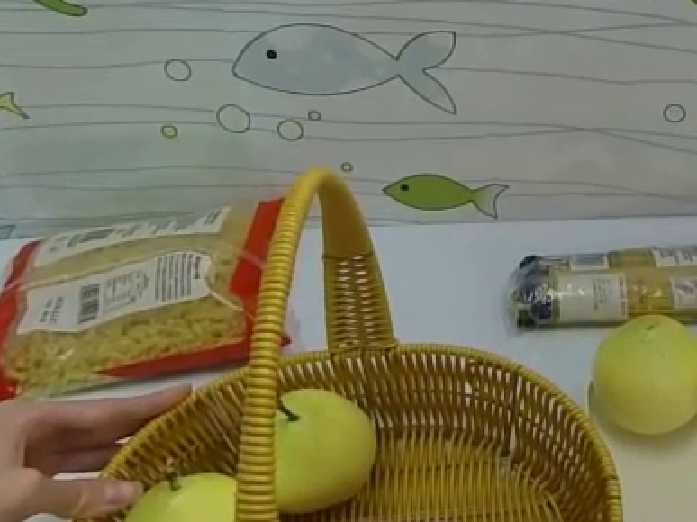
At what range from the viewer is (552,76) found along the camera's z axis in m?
0.62

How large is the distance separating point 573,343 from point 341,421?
0.20 meters

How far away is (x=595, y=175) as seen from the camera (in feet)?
2.17

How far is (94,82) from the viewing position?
67.4cm

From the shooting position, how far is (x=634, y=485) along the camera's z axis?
0.50 metres

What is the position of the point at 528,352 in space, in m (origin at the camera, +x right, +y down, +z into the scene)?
(0.131, 0.074, 0.610)

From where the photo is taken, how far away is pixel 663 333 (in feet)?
1.58

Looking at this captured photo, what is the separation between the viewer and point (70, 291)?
664mm

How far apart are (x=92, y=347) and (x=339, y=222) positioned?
0.27m

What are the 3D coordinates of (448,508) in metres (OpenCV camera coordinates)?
(0.061, 0.163, 0.517)

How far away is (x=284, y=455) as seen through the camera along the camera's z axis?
46.7 centimetres

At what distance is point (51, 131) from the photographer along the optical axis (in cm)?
71.4

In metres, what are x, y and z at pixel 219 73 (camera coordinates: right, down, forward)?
(-0.095, -0.158, 0.659)

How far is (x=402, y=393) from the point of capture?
21.11 inches

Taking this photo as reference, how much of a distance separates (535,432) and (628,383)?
0.06 meters
